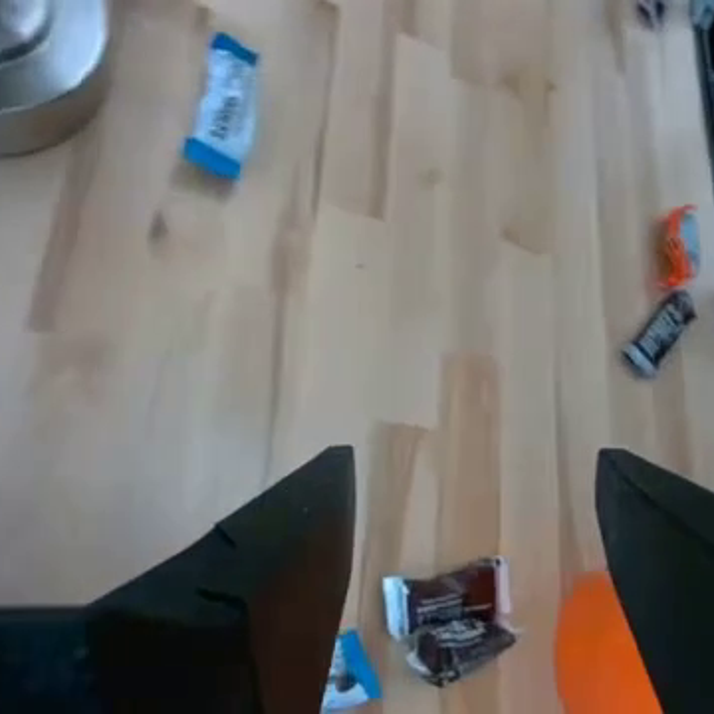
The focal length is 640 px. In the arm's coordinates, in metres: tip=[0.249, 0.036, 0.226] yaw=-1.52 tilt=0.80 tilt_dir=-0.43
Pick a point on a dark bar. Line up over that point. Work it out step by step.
Dark bar: pixel (449, 605)
Spot straight below the gripper: (237, 549)
Gap right in the image ≈ 0.112 m
Gap up in the image ≈ -0.028 m
Image right, in the arm's axes = (cos(yaw), sin(yaw)) = (cos(-1.52), sin(-1.52)) = (0.051, -0.999)
Image up, in the arm's axes = (-sin(yaw), cos(yaw)) = (0.999, 0.051)
Move = gap right * image right + gap up * image up = 0.112 * (0.051, -0.999) + (-0.028) * (0.999, 0.051) = (-0.022, -0.113) m
Goal = tip + move = (0.249, 0.036) + (-0.022, -0.113) = (0.227, -0.077) m
Distance to move = sqrt((-0.022)^2 + (-0.113)^2) = 0.115 m
Lined up before moving (within 0.02 m)? 0.115 >= 0.02, so no
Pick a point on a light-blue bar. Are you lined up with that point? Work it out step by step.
Light-blue bar: pixel (223, 131)
Spot straight below the gripper: (237, 549)
Gap right in the image ≈ -0.031 m
Gap up in the image ≈ 0.217 m
Image right, in the arm's axes = (cos(yaw), sin(yaw)) = (cos(-1.52), sin(-1.52)) = (0.051, -0.999)
Image up, in the arm's axes = (-sin(yaw), cos(yaw)) = (0.999, 0.051)
Move = gap right * image right + gap up * image up = -0.031 * (0.051, -0.999) + 0.217 * (0.999, 0.051) = (0.215, 0.042) m
Goal = tip + move = (0.249, 0.036) + (0.215, 0.042) = (0.464, 0.078) m
Distance to move = sqrt(0.215^2 + 0.042^2) = 0.219 m
Lined up (within 0.02 m)? 0.219 >= 0.02, so no
